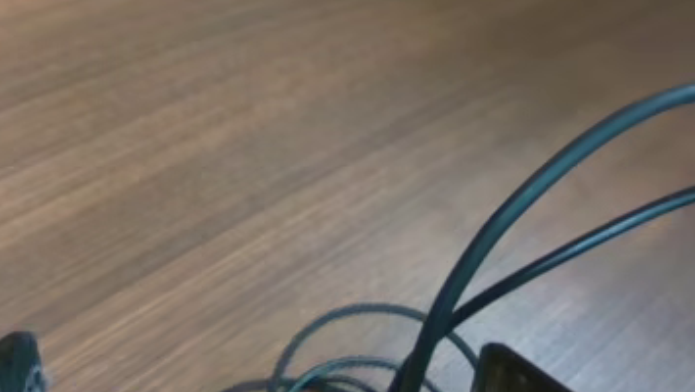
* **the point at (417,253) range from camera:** 39 cm
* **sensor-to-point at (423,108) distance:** 46 cm
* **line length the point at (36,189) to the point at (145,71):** 11 cm
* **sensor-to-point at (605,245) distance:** 44 cm
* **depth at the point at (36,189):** 33 cm
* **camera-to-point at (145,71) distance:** 40 cm
